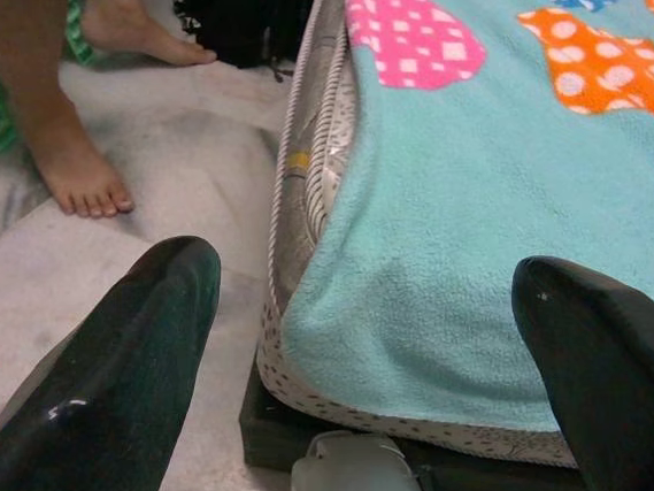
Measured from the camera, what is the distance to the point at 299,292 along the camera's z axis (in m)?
0.225

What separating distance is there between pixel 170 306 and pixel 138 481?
0.025 metres

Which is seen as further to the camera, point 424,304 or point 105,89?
point 105,89

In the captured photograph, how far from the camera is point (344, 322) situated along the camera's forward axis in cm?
22.7

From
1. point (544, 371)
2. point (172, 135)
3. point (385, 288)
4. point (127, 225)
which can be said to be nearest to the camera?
point (544, 371)

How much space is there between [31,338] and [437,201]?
1.993 feet

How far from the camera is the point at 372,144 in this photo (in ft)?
0.851

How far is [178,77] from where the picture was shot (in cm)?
94.6

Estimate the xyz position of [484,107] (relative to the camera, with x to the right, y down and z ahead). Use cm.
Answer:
(10.5, -9.2, 30.8)

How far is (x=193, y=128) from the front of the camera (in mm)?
875

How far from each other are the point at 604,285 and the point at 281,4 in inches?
36.26

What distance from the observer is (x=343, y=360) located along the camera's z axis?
0.234 meters

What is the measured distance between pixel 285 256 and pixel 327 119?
0.093 metres

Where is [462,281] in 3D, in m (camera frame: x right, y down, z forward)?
(0.066, 0.017, 0.226)

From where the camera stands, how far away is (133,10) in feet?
2.747

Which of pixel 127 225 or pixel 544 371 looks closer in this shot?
pixel 544 371

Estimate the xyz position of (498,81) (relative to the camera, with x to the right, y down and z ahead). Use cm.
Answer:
(12.2, -11.7, 32.8)

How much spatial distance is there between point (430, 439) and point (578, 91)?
0.928ft

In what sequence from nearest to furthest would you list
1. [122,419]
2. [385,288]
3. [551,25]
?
1. [122,419]
2. [385,288]
3. [551,25]

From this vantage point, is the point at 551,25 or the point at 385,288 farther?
the point at 551,25

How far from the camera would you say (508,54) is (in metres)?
0.350

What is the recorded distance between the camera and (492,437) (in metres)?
0.335

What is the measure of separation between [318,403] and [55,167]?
0.610 metres
